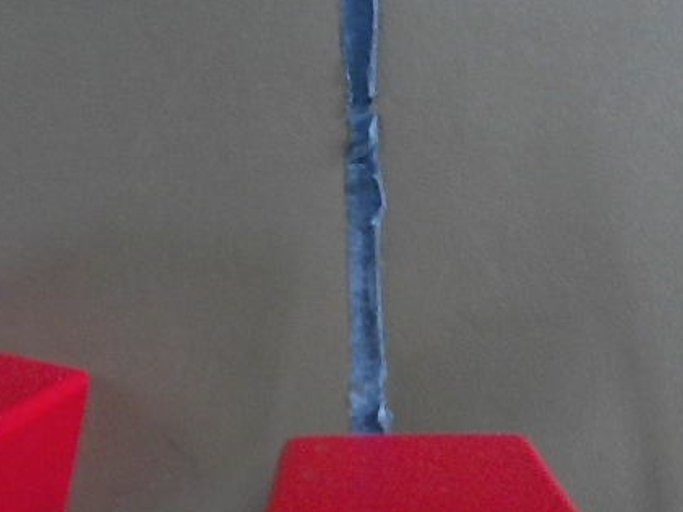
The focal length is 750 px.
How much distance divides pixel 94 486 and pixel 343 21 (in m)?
0.12

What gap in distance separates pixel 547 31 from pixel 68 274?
124 millimetres

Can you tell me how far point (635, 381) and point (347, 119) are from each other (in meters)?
0.09

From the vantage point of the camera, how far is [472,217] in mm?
173

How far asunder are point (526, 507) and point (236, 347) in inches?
3.18

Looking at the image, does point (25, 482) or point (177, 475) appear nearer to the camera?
point (25, 482)

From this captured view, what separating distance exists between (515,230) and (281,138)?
0.06 metres

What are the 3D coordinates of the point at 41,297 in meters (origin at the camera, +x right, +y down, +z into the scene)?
(-0.070, 0.010, 0.176)

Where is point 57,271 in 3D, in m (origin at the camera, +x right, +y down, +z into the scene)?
(-0.066, 0.004, 0.175)

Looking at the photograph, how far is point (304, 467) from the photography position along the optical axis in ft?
0.43

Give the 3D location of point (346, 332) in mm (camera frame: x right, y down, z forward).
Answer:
(1, 18, 175)

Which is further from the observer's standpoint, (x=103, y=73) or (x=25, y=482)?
(x=103, y=73)

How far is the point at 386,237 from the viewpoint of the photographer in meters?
0.17

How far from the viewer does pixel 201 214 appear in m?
0.17

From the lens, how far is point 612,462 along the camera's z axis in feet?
0.57

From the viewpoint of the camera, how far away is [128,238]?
0.17 m

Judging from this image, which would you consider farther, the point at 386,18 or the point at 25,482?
the point at 386,18

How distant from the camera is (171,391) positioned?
0.18 metres

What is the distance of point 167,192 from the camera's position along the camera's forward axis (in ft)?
0.57

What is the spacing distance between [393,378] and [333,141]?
0.06 meters

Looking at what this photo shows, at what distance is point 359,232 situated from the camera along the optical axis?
0.17m
